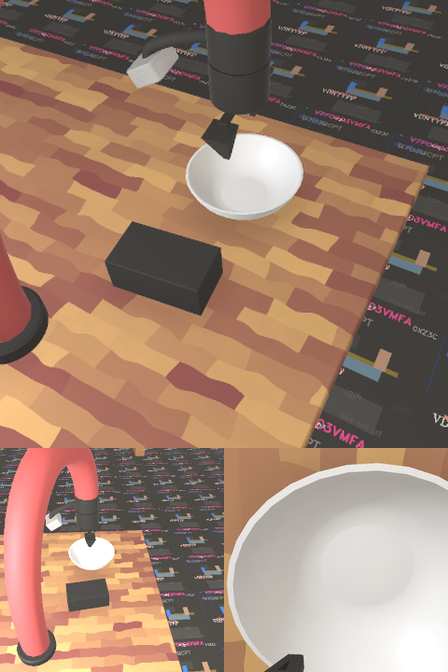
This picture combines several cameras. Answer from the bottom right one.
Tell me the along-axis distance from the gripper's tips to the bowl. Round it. 9 cm
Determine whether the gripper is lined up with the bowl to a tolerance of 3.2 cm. Yes
